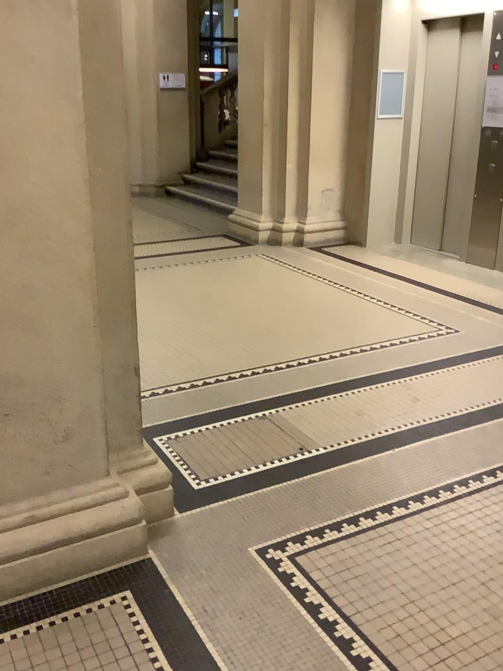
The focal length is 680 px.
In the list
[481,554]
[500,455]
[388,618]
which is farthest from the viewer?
[500,455]

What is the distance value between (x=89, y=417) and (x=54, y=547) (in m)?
0.44

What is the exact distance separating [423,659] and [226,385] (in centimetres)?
199

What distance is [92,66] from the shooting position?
206 cm

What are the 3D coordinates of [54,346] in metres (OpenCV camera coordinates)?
(-0.63, 0.04, 2.14)

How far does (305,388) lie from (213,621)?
1.80 meters

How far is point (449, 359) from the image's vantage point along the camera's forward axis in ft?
13.7

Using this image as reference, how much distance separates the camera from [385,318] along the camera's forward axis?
486 centimetres

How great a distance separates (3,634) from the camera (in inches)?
81.5

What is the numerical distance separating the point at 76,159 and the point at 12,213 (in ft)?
0.89

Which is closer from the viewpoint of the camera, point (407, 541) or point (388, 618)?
point (388, 618)

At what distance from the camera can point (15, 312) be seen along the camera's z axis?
204 centimetres

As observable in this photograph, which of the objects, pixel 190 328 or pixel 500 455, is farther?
pixel 190 328

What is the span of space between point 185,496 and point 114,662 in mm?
830

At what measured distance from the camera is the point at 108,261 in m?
2.26

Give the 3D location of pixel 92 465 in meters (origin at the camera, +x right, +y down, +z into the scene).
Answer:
(-0.55, 0.44, 2.33)

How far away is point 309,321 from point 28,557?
2917 mm

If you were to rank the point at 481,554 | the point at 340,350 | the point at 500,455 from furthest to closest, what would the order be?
the point at 340,350 → the point at 500,455 → the point at 481,554

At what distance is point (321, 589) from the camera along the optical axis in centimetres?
226

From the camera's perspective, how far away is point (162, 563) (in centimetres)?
235

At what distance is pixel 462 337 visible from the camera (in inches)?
178

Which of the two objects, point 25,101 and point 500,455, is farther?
point 500,455

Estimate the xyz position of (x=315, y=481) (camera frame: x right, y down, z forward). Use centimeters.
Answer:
(27, 61, 290)
